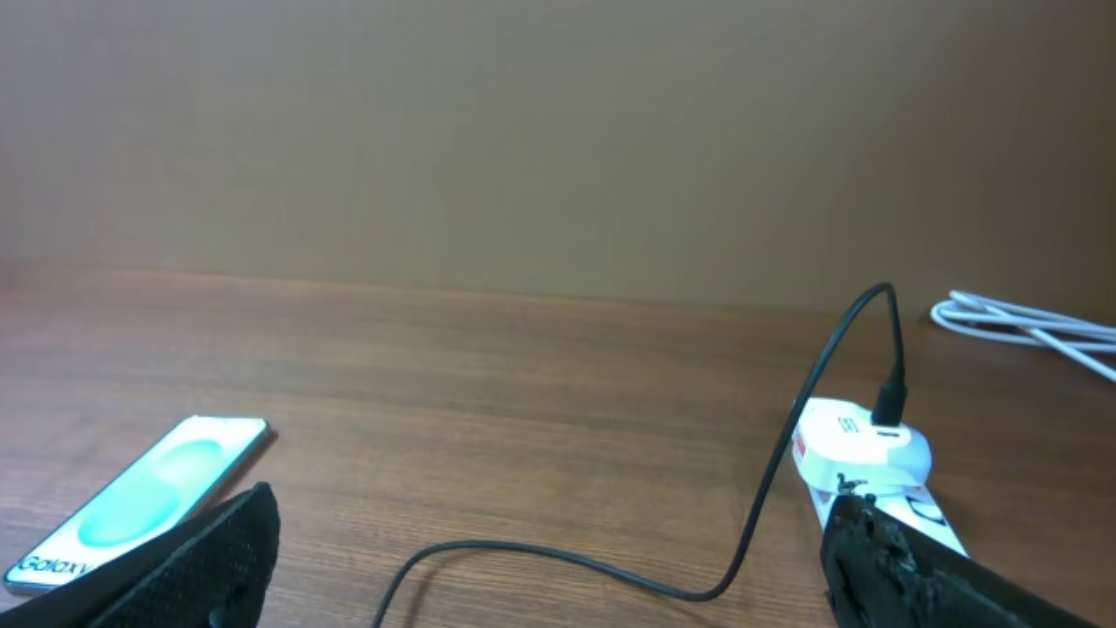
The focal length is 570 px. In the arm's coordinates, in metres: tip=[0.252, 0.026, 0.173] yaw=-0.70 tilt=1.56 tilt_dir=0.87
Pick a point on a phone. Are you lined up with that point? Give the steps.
Phone: pixel (168, 482)
Spot straight below the gripper: below the picture
Offset right in the picture ≈ -0.242 m
Offset up in the picture ≈ 0.202 m
Picture right, in the arm's axes = (cos(yaw), sin(yaw)) = (cos(-0.70), sin(-0.70)) = (0.765, -0.644)
Picture up, in the arm's axes = (-sin(yaw), cos(yaw)) = (0.644, 0.765)
Move = offset right · picture right + offset up · picture up = -0.242 · (0.765, -0.644) + 0.202 · (0.644, 0.765) = (-0.055, 0.310) m
Target = tip + move = (0.252, 0.026) + (-0.055, 0.310) = (0.197, 0.336) m
Length of the move = √((-0.055)² + 0.310²) = 0.315 m
Lined up (within 0.02 m)? 0.315 ≥ 0.02, so no
